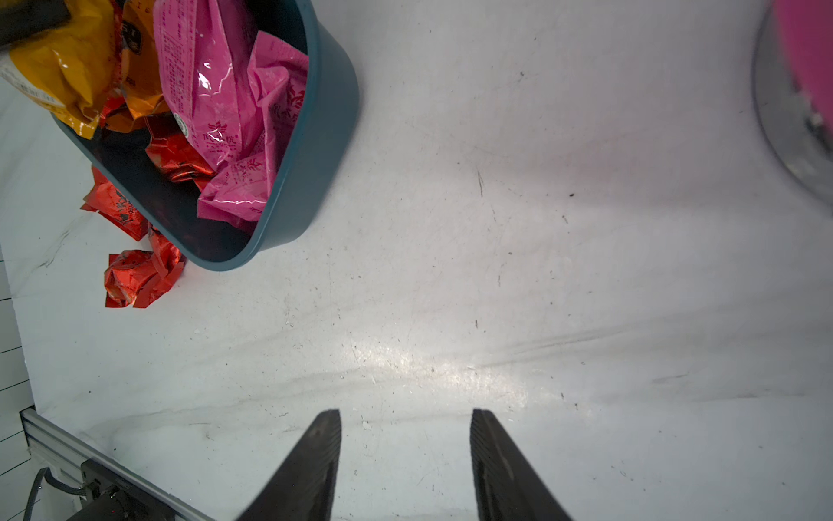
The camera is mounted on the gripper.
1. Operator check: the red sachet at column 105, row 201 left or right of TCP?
Left, judging by the image.
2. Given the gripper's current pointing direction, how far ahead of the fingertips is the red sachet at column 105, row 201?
0.188 meters more.
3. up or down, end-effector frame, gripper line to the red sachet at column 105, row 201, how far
Looks like 0.016 meters up.
